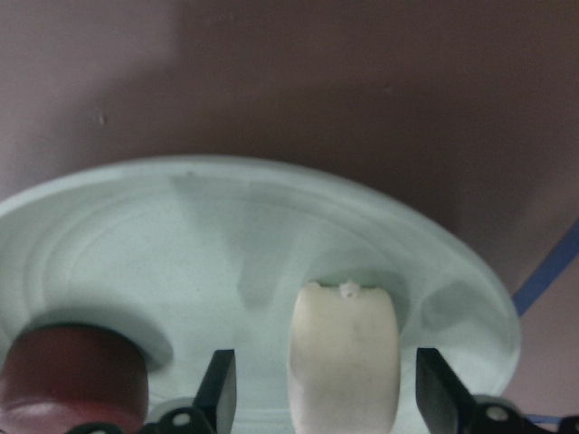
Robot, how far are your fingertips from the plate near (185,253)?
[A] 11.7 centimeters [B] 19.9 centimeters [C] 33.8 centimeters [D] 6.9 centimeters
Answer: [D]
